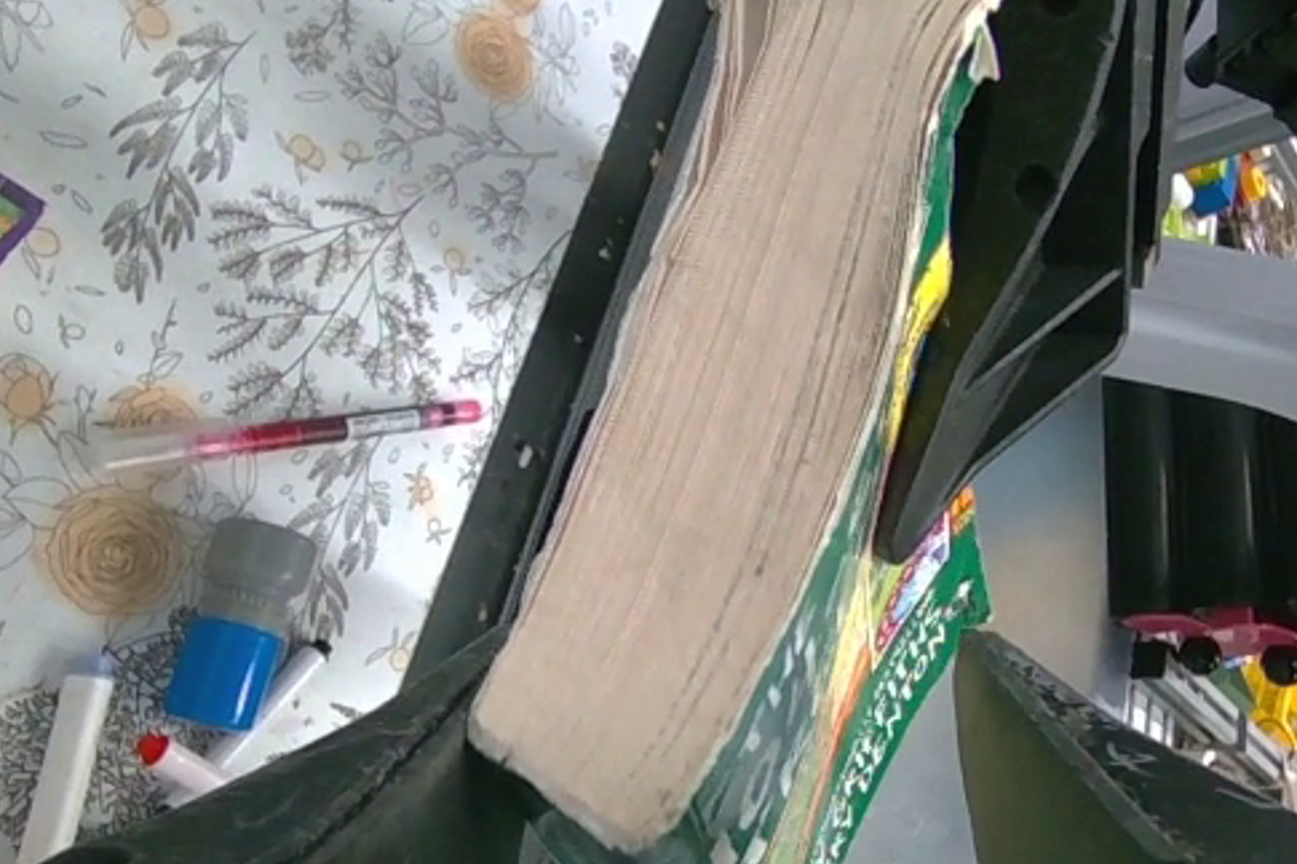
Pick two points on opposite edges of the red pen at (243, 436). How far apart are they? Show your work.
Real size ≈ 13.8 cm
Edge pixels: (96, 453), (482, 409)
Size in pixels = sqrt((482 - 96)^2 + (453 - 409)^2) = 388 px
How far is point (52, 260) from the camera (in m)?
0.353
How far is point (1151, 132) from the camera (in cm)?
23.4
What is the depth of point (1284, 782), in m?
0.986
